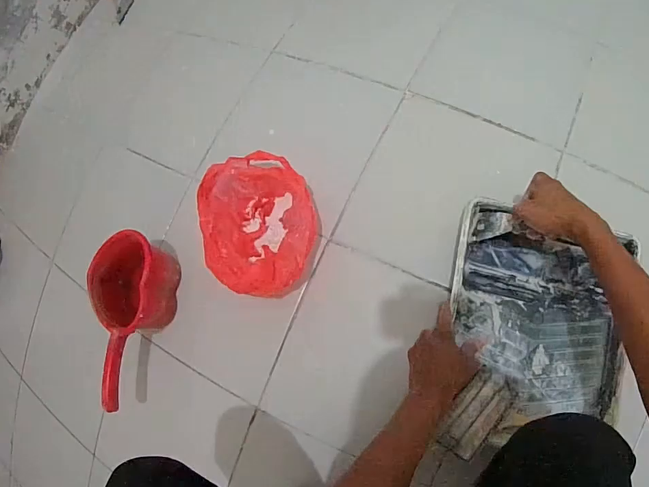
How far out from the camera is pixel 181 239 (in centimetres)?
74.9

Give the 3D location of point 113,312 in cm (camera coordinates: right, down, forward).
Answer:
(-34.6, 10.5, 61.2)

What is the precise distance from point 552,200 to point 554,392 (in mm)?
286

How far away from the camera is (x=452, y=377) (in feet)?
1.627

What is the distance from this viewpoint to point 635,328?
0.319 m

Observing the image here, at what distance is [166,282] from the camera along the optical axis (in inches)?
26.58

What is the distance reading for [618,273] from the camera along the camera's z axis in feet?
1.150

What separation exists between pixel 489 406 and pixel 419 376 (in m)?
0.103

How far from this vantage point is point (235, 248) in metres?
0.649

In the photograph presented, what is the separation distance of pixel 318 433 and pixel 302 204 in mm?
355

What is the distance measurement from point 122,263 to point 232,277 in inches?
7.21

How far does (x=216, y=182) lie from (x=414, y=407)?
1.488 feet

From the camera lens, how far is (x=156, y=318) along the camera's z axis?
0.658m

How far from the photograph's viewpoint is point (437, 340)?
530mm

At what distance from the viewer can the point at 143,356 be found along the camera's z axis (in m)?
0.722

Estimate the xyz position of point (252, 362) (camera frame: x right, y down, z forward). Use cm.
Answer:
(-12.4, 19.2, 67.0)

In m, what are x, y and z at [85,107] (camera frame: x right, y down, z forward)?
(-0.634, -0.337, 0.917)
